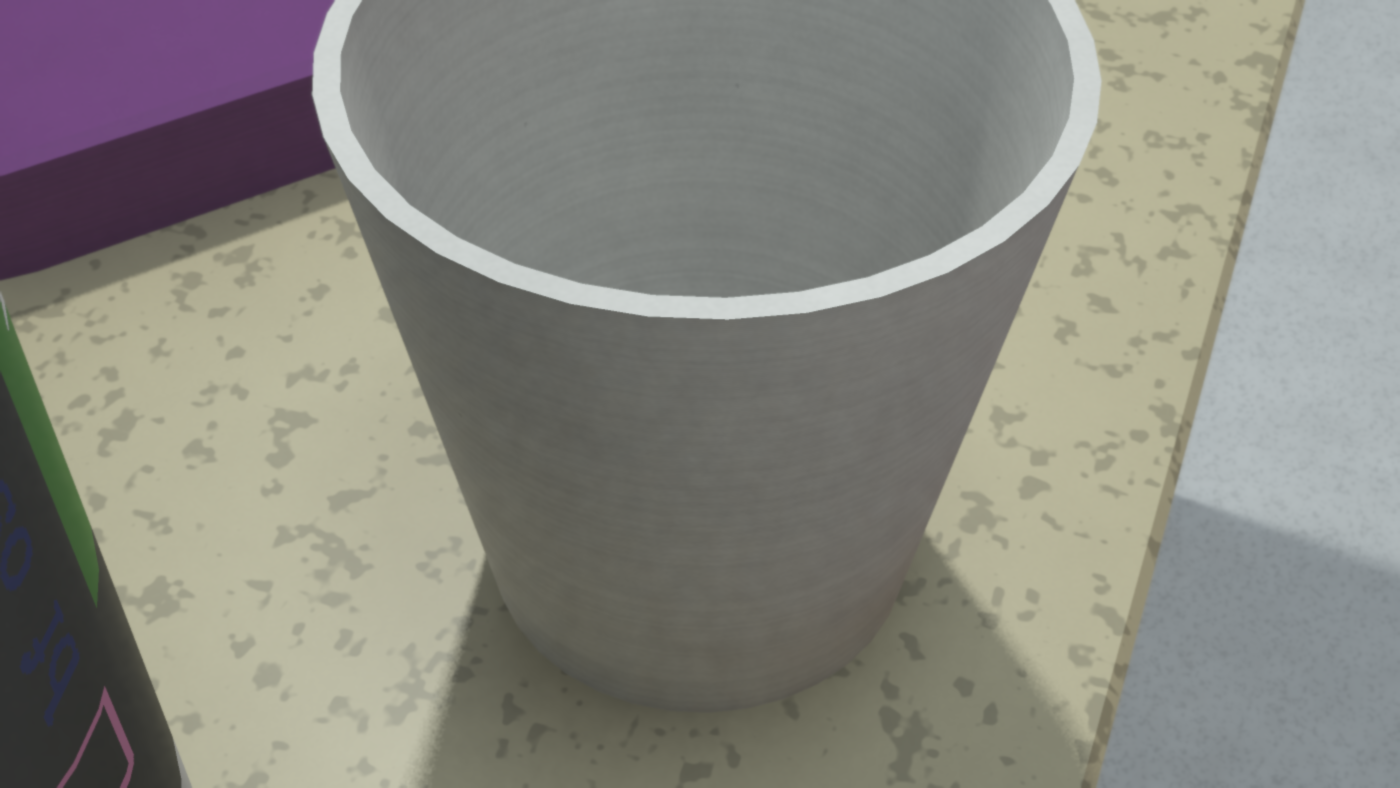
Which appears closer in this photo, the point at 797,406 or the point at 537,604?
the point at 797,406

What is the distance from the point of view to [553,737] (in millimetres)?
241

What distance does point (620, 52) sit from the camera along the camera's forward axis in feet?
0.797

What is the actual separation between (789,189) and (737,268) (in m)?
0.017

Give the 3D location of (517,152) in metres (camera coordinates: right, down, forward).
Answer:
(-0.025, -0.033, 0.242)

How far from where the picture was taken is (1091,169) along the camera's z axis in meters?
0.325

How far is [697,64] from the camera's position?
246 mm

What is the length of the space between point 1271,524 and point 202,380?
3.799ft

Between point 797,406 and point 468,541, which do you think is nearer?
point 797,406

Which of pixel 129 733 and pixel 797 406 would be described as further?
pixel 797 406

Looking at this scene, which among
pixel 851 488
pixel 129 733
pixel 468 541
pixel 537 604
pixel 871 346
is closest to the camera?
pixel 129 733

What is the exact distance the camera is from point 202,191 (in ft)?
1.020

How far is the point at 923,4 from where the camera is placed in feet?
0.747

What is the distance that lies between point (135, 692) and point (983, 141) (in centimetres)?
13.0

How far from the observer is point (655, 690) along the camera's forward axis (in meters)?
0.239

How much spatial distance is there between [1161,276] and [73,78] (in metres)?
0.207

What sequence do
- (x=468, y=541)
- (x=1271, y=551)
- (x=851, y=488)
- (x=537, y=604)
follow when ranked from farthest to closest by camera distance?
(x=1271, y=551), (x=468, y=541), (x=537, y=604), (x=851, y=488)

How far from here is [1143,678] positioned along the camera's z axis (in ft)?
4.014

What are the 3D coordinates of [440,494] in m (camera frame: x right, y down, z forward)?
(-0.040, 0.016, 0.270)

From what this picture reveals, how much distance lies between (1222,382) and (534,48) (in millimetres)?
1267

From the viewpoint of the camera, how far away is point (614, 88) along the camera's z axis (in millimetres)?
246

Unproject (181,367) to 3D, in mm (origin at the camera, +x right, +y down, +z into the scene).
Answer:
(-85, -4, 288)

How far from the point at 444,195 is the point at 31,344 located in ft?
0.327
